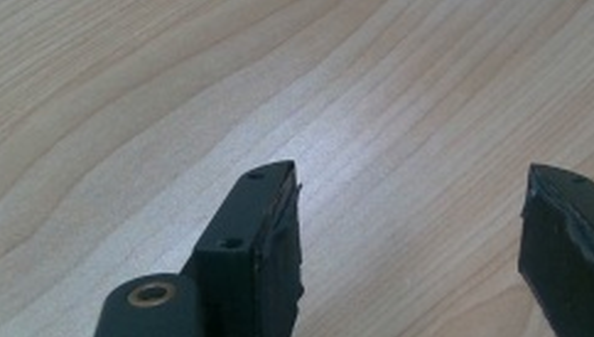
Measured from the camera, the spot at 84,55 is 0.184 m away.
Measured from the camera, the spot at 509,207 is 0.165 m away.
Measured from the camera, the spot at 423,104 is 0.180 m away.
